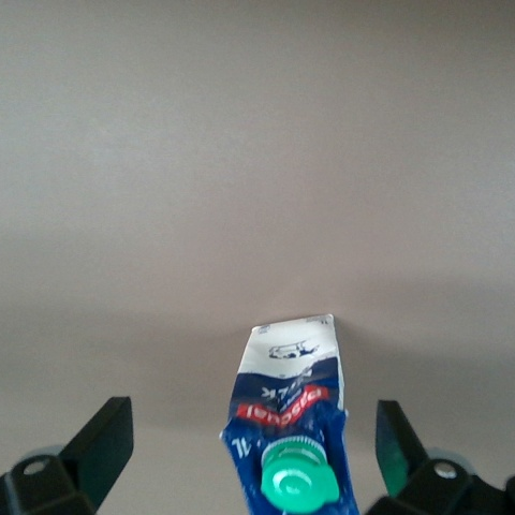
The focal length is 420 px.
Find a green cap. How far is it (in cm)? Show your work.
Position in the image: (298, 480)
Edges: (261, 490), (326, 463)
Size in the image = sqrt((326 - 261)**2 + (490 - 463)**2) = 70 px
True size ~ 3.3 cm
Distance = focal length * true size / size in the image = 420 * 3.3 / 70 = 19.8 cm
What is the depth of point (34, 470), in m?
0.104
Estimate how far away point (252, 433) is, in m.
0.203
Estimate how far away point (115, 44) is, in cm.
35.8
